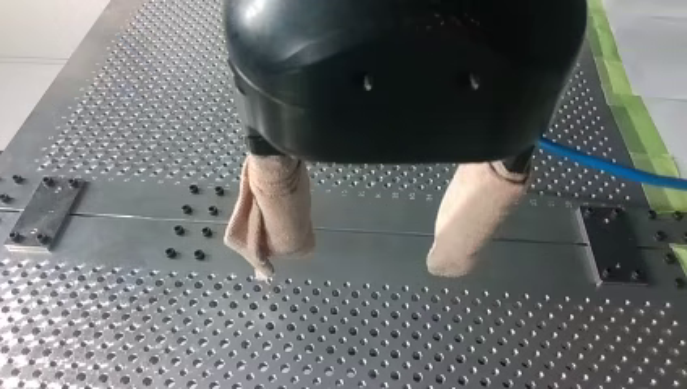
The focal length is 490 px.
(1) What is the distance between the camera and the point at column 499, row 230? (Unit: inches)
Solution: Roughly 21.7 in
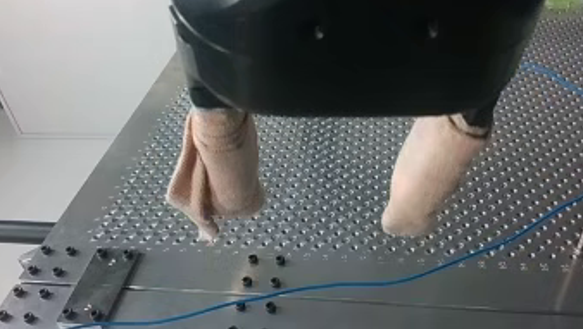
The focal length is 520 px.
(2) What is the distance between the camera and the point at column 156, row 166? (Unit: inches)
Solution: Roughly 28.4 in
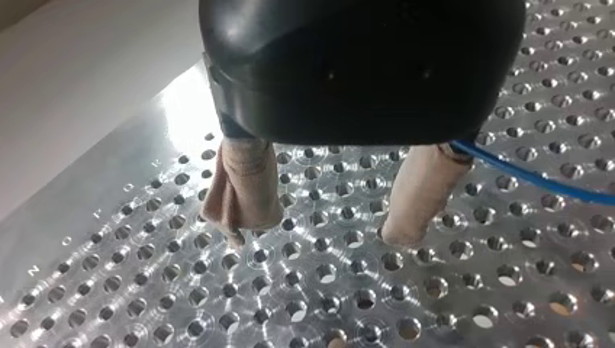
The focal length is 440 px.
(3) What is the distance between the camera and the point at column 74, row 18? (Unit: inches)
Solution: Roughly 73.0 in
